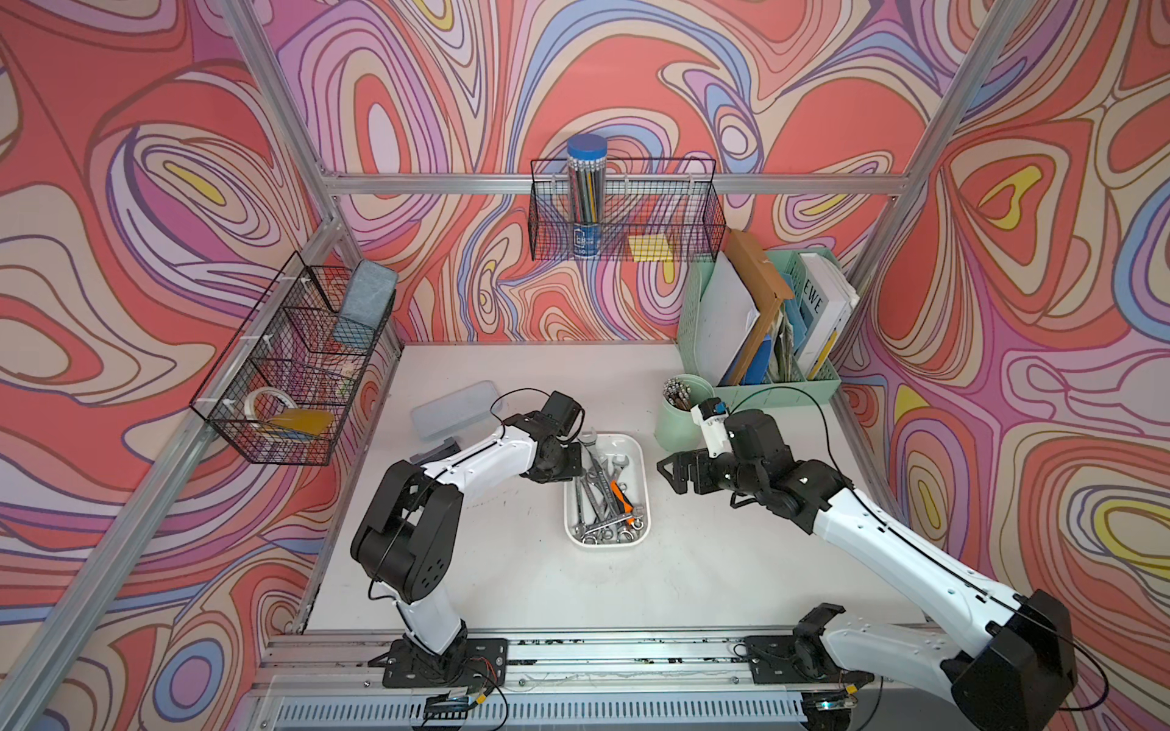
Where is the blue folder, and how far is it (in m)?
(757, 369), 1.020 m
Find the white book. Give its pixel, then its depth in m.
(834, 296), 0.954 m
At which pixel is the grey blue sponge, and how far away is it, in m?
(367, 302), 0.827 m
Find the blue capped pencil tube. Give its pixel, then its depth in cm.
(586, 181), 75.5 cm
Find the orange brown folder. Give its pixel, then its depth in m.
(768, 288), 0.855 m
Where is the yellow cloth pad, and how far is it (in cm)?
(298, 420), 68.1 cm
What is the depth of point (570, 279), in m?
1.12
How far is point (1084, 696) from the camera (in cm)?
61.1
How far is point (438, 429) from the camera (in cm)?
103.1
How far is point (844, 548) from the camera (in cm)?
52.0
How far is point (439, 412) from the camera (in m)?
1.08
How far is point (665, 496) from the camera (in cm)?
94.3
